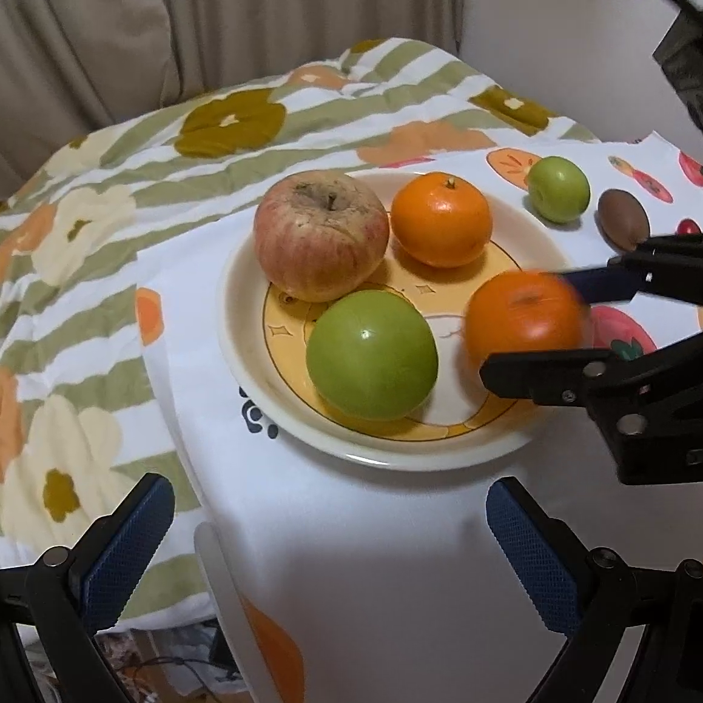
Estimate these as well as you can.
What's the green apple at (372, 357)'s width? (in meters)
~0.053 m
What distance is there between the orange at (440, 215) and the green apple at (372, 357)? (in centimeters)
~9.7 cm
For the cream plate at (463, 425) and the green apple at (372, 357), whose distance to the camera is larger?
the cream plate
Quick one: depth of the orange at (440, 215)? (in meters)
~0.179 m
